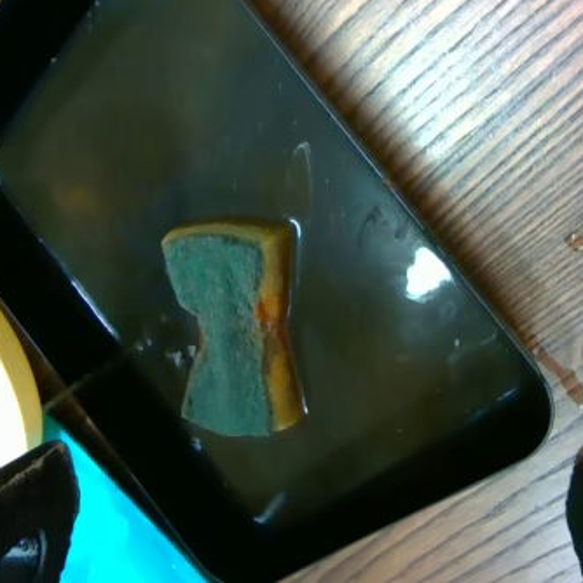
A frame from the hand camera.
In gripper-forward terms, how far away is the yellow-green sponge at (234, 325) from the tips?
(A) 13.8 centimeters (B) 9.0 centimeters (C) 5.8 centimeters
A
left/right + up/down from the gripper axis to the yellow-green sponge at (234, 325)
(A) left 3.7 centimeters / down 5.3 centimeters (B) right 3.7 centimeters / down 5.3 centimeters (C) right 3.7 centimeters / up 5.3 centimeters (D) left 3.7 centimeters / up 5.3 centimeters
A
